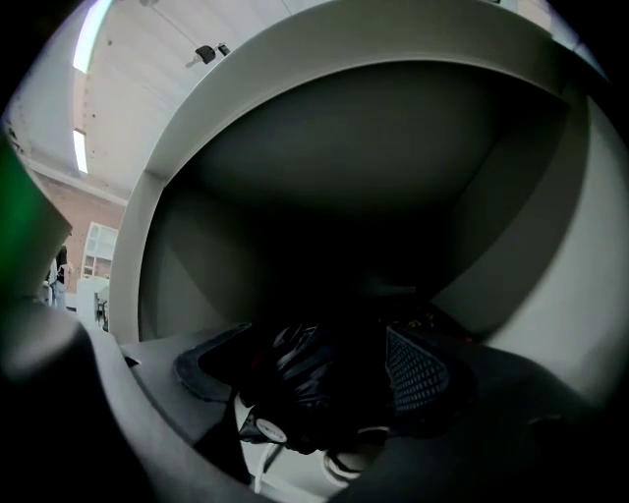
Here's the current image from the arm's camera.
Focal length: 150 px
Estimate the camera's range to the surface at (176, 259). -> Somewhere near 12.6 cm.
